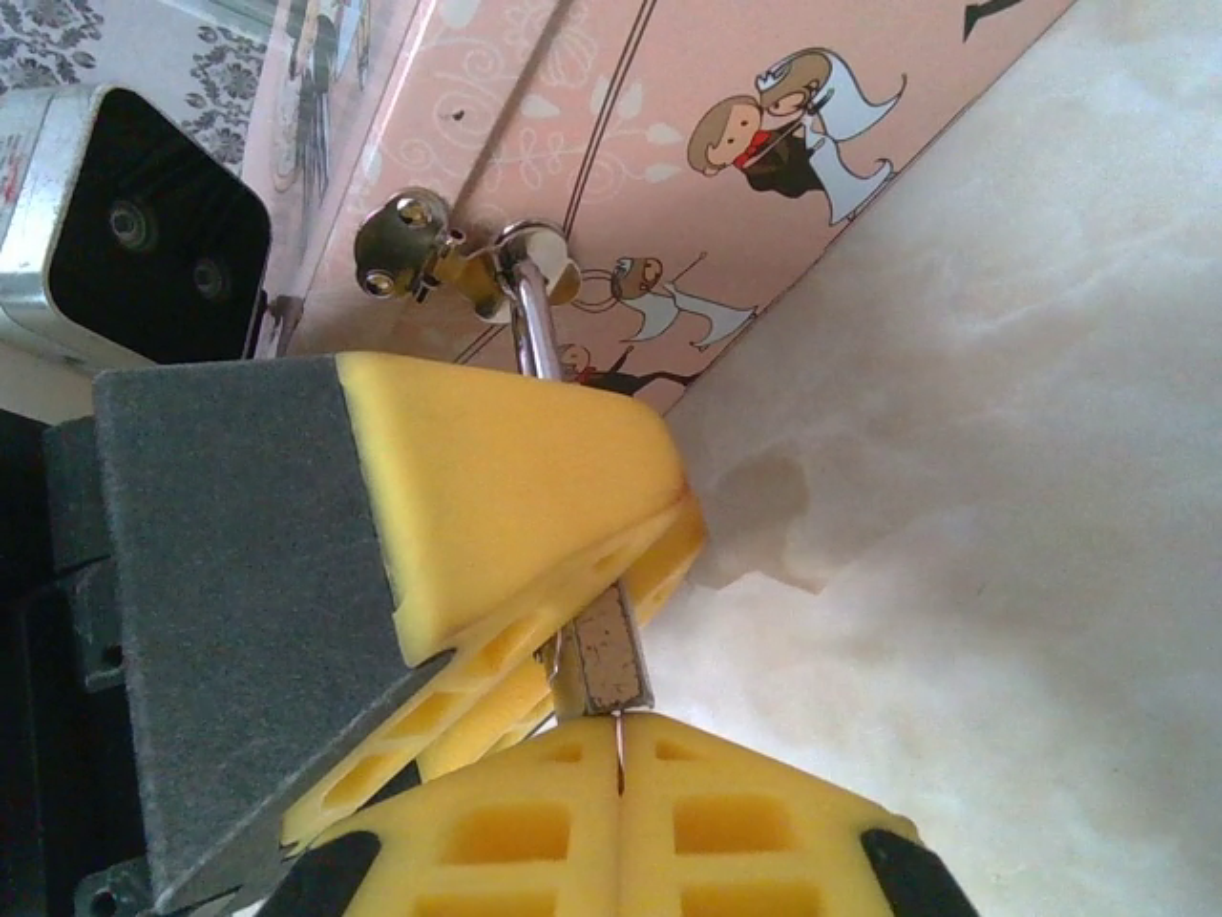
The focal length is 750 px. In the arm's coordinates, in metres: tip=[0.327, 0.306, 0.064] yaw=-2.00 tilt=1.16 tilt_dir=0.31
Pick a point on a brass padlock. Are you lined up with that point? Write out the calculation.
Brass padlock: pixel (608, 650)
Spot straight below the gripper: (616, 750)
Error right in the image ~ 0.004 m
Error up in the image ~ 0.012 m
Image right, in the arm's axes = (cos(yaw), sin(yaw)) = (cos(-2.00), sin(-2.00)) = (-0.416, -0.909)
Image up, in the arm's axes = (-sin(yaw), cos(yaw)) = (0.909, -0.416)
Move = error right * image right + error up * image up = 0.004 * (-0.416, -0.909) + 0.012 * (0.909, -0.416) = (0.009, -0.009) m
Target = tip + move = (0.327, 0.306) + (0.009, -0.009) = (0.336, 0.297) m
Length of the move = sqrt(0.009**2 + (-0.009)**2) = 0.013 m
Lined up (within 0.02 m)? 0.013 < 0.02, so yes
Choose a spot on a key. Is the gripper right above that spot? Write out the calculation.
Key: pixel (619, 736)
Spot straight below the gripper: (616, 750)
Error right in the image ~ 0.011 m
Error up in the image ~ 0.002 m
Image right, in the arm's axes = (cos(yaw), sin(yaw)) = (cos(-2.00), sin(-2.00)) = (-0.416, -0.909)
Image up, in the arm's axes = (-sin(yaw), cos(yaw)) = (0.909, -0.416)
Move = error right * image right + error up * image up = 0.011 * (-0.416, -0.909) + 0.002 * (0.909, -0.416) = (-0.003, -0.011) m
Target = tip + move = (0.327, 0.306) + (-0.003, -0.011) = (0.324, 0.295) m
Length of the move = sqrt((-0.003)**2 + (-0.011)**2) = 0.011 m
Lined up (within 0.02 m)? 0.011 < 0.02, so yes
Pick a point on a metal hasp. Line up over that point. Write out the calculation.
Metal hasp: pixel (409, 241)
Spot straight below the gripper: (616, 750)
Error right in the image ~ -0.020 m
Error up in the image ~ 0.075 m
Image right, in the arm's axes = (cos(yaw), sin(yaw)) = (cos(-2.00), sin(-2.00)) = (-0.416, -0.909)
Image up, in the arm's axes = (-sin(yaw), cos(yaw)) = (0.909, -0.416)
Move = error right * image right + error up * image up = -0.020 * (-0.416, -0.909) + 0.075 * (0.909, -0.416) = (0.076, -0.013) m
Target = tip + move = (0.327, 0.306) + (0.076, -0.013) = (0.403, 0.293) m
Length of the move = sqrt(0.076**2 + (-0.013)**2) = 0.077 m
Lined up already (within 0.02 m)? 0.077 >= 0.02, so no
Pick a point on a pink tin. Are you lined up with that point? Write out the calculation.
Pink tin: pixel (764, 153)
Spot straight below the gripper: (616, 750)
Error right in the image ~ 0.012 m
Error up in the image ~ 0.090 m
Image right, in the arm's axes = (cos(yaw), sin(yaw)) = (cos(-2.00), sin(-2.00)) = (-0.416, -0.909)
Image up, in the arm's axes = (-sin(yaw), cos(yaw)) = (0.909, -0.416)
Move = error right * image right + error up * image up = 0.012 * (-0.416, -0.909) + 0.090 * (0.909, -0.416) = (0.077, -0.048) m
Target = tip + move = (0.327, 0.306) + (0.077, -0.048) = (0.404, 0.258) m
Length of the move = sqrt(0.077**2 + (-0.048)**2) = 0.091 m
Lined up (within 0.02 m)? 0.091 >= 0.02, so no
